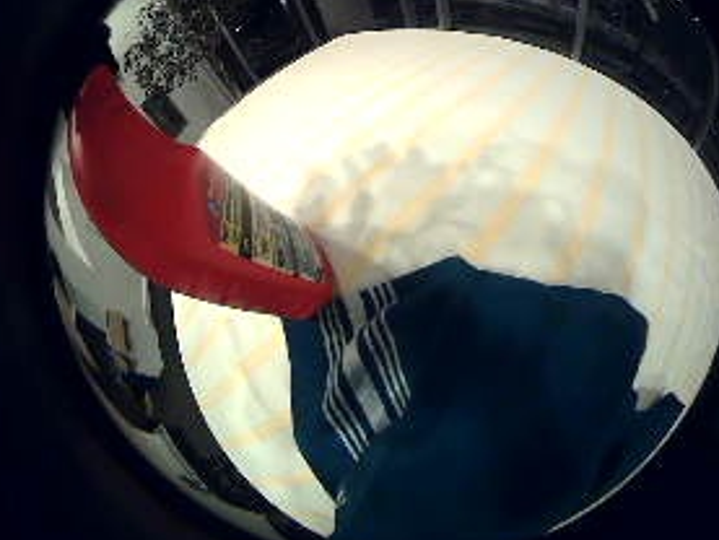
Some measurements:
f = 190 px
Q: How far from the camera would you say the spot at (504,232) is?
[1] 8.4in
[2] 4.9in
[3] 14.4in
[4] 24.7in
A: 2
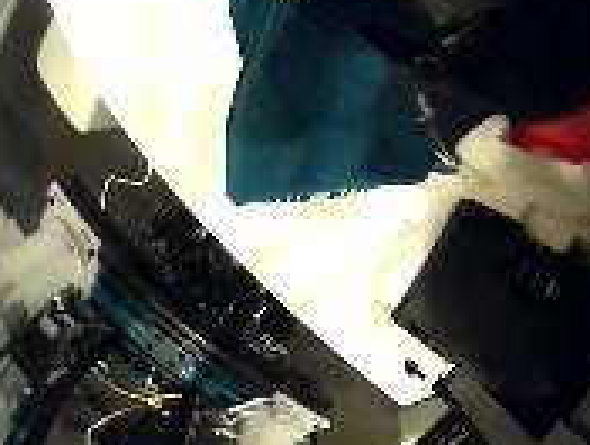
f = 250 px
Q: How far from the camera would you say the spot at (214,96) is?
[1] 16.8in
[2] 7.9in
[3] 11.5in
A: 3
